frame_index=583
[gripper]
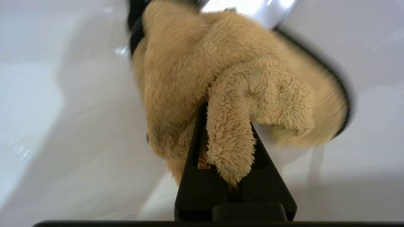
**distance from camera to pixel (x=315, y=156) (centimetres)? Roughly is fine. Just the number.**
19

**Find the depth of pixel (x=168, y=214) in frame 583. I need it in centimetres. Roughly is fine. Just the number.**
17

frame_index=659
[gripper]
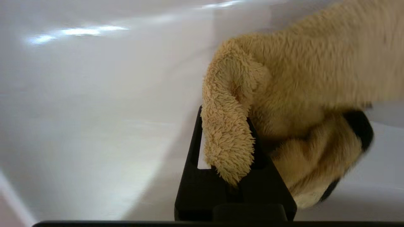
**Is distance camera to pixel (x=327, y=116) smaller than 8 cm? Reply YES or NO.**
NO

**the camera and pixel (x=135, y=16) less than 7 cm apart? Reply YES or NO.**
NO

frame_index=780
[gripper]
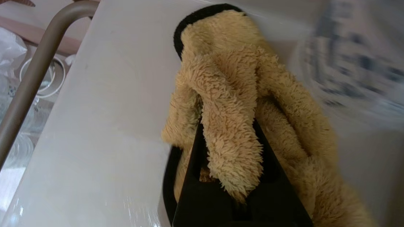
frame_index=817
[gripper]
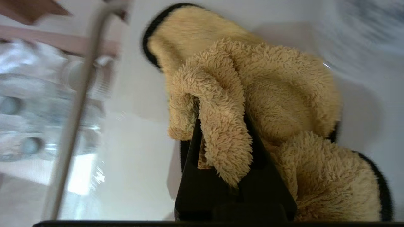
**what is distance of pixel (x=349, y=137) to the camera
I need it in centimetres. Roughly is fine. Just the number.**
13

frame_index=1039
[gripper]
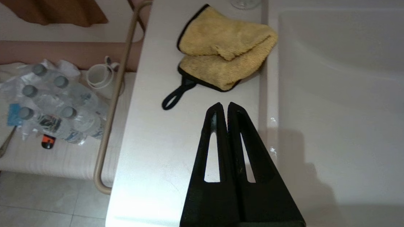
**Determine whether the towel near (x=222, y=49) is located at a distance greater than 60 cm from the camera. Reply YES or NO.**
NO

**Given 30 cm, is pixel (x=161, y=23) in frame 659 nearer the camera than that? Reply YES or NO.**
YES

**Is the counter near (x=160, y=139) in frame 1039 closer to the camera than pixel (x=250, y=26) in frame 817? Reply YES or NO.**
NO

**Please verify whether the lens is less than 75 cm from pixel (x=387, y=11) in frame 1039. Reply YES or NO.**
YES

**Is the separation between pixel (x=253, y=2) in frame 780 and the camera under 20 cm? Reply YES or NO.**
YES

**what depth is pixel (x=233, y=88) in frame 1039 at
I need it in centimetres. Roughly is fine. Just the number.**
38

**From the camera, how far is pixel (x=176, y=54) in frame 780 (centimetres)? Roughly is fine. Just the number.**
17

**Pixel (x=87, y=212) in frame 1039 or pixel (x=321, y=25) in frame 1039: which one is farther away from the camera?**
pixel (x=87, y=212) in frame 1039

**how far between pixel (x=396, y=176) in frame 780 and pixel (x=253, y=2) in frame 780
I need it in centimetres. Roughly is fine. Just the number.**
14

